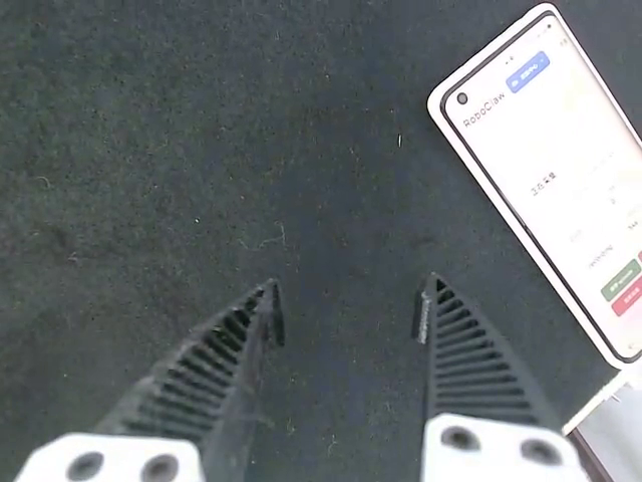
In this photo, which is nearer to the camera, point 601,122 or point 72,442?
point 72,442

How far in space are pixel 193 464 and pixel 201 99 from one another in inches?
5.55

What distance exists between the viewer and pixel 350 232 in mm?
190

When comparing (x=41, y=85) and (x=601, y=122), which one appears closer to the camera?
(x=41, y=85)

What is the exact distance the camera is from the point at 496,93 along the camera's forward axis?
0.624 feet

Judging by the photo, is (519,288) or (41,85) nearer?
(41,85)

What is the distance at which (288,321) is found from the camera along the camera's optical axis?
0.617ft

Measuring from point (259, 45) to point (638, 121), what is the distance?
174 mm

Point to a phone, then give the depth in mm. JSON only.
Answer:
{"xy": [562, 180], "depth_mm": 198}

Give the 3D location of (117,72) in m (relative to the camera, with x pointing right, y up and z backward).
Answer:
(-0.075, 0.061, -0.174)

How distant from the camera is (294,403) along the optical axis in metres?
0.190

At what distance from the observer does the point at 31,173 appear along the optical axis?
171mm

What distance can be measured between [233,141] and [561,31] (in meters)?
0.146

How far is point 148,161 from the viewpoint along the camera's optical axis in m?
0.178

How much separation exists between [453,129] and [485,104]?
16mm

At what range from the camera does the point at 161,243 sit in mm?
180

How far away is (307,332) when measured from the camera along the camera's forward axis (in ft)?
0.622

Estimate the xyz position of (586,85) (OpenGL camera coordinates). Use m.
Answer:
(0.117, 0.064, -0.198)
